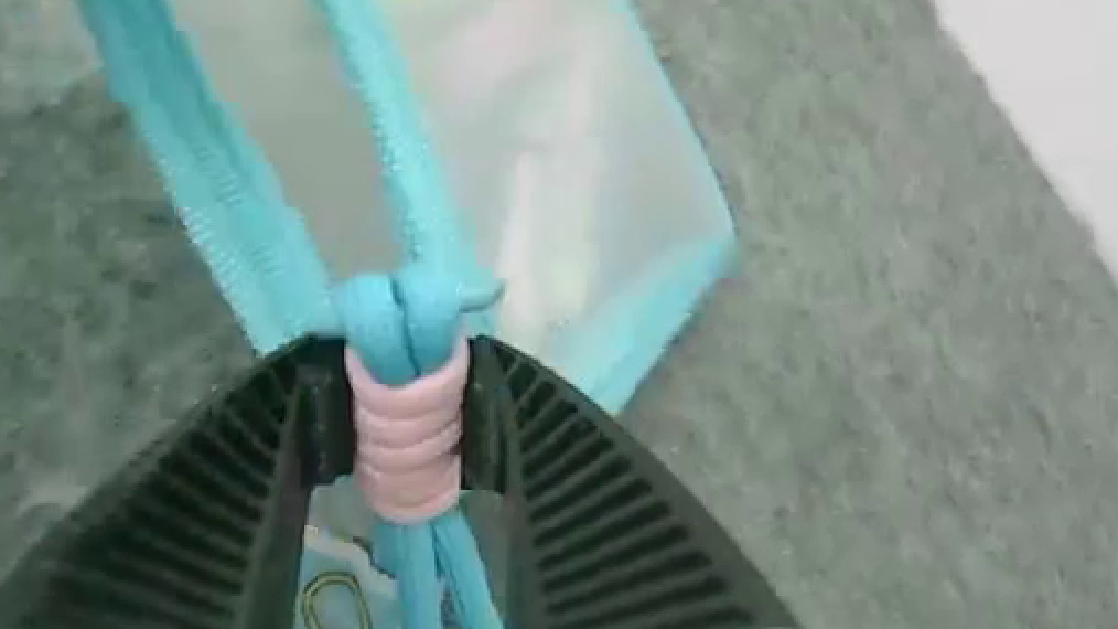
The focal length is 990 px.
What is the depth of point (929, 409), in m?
0.333
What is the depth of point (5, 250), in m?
0.221
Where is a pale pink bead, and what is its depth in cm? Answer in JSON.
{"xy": [409, 449], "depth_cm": 12.4}
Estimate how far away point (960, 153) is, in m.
0.398
